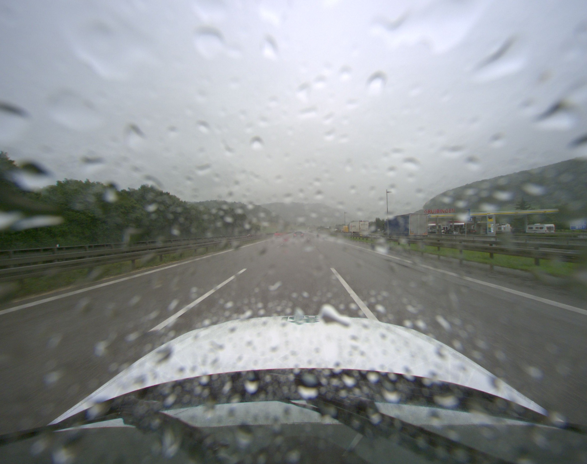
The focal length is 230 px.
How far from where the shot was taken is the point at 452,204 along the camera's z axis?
60.7 ft

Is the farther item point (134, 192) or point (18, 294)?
point (134, 192)

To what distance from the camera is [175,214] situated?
176 feet

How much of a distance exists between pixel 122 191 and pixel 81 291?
53.0 metres

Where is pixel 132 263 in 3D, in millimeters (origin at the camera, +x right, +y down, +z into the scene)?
(-7557, 1466, 10891)

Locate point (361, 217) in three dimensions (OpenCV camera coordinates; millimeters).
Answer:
(18264, -3915, 60551)

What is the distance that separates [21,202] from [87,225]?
7.05 meters

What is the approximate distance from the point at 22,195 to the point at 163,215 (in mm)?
22754

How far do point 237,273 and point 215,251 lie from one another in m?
10.7

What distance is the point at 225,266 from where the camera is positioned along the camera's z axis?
33.2 feet

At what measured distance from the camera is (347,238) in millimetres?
40086

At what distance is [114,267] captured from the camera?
32.0 feet

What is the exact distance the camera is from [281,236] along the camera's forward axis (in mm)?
42561

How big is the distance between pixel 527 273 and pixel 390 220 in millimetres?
31979

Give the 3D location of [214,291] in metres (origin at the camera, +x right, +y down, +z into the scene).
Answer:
(-2.02, 1.51, 5.89)

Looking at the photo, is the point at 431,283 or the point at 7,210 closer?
the point at 431,283

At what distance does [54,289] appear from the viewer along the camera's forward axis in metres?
6.72

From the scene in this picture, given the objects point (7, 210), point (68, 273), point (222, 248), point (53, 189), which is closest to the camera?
point (68, 273)

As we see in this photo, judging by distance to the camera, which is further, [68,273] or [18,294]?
[68,273]

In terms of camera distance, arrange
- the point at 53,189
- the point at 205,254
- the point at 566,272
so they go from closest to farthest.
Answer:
the point at 566,272 → the point at 205,254 → the point at 53,189

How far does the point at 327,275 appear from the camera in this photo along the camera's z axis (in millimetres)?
7470

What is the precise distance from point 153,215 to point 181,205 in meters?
10.6

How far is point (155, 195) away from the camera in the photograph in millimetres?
49422
